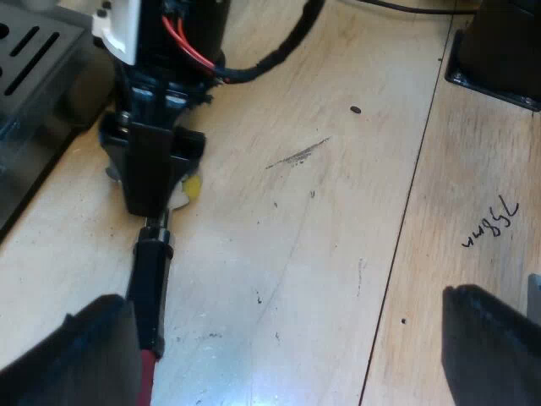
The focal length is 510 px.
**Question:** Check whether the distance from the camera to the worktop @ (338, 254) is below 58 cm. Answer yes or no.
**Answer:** yes

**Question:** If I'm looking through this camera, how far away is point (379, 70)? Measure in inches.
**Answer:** about 19.0 in

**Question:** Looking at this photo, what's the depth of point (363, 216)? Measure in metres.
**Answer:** about 0.393 m

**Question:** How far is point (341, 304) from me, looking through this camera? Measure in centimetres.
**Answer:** about 35.2 cm

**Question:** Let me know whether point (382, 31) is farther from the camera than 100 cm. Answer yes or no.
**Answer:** no

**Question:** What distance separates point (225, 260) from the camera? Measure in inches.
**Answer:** about 14.1 in

